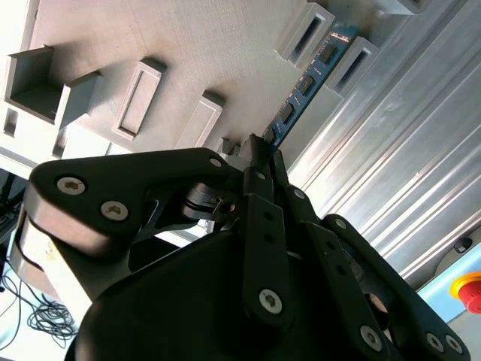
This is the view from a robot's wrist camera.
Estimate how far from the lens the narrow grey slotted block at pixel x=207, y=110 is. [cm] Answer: 21.5 cm.
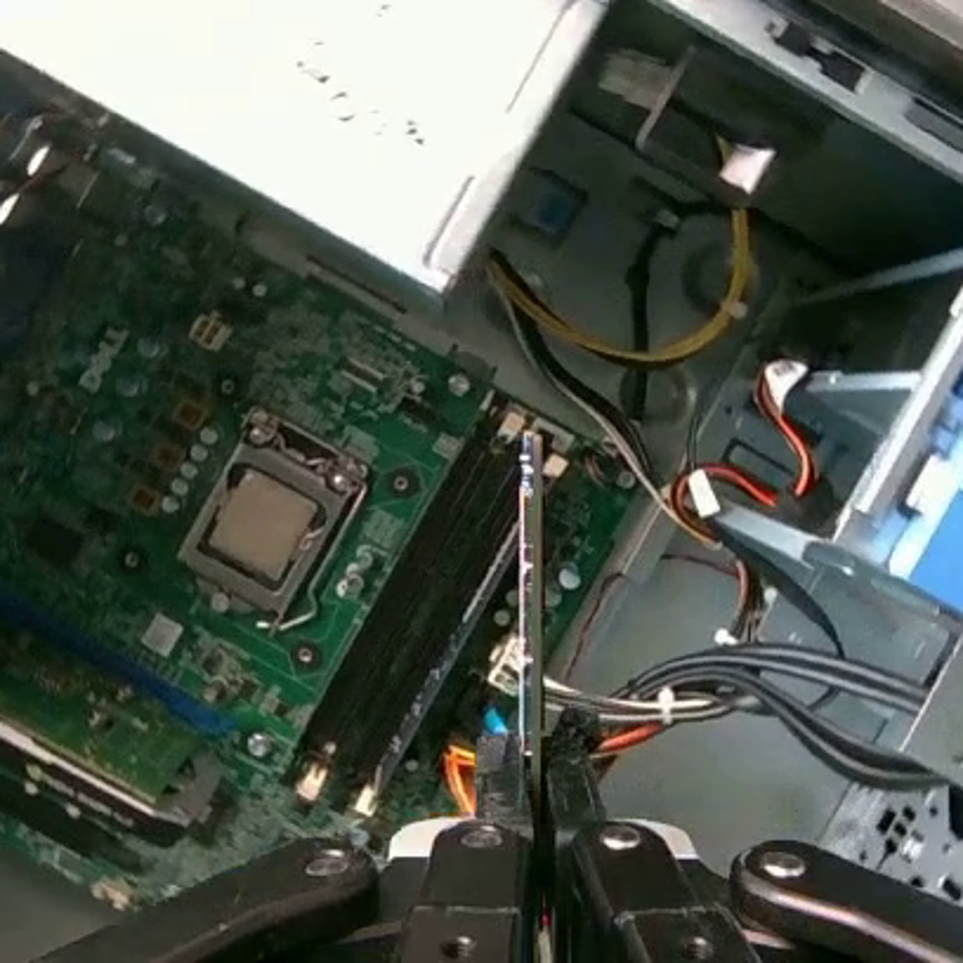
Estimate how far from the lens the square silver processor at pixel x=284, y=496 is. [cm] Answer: 34.9 cm.
